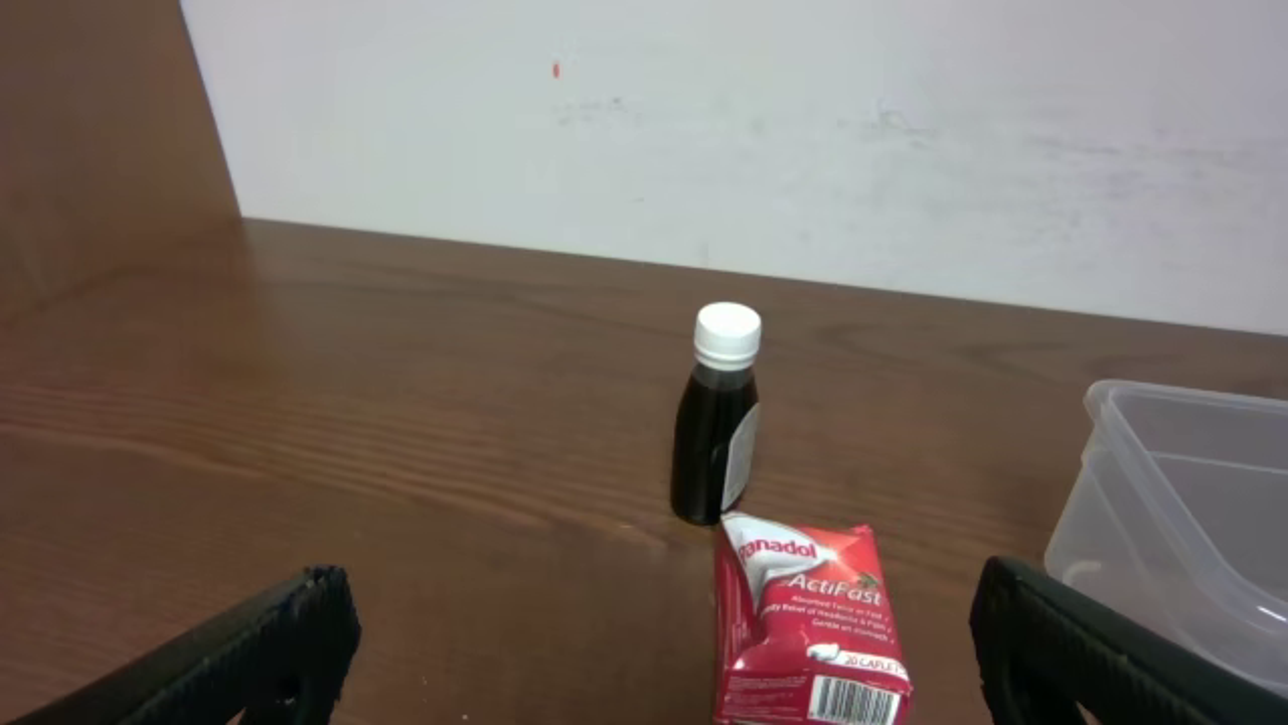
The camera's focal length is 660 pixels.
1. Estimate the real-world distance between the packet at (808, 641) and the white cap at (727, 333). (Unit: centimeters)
12.9 cm
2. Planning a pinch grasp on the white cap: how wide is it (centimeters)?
2.9 cm
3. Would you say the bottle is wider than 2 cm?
Yes
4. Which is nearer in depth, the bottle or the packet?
The packet
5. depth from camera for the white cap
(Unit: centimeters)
29.2 cm
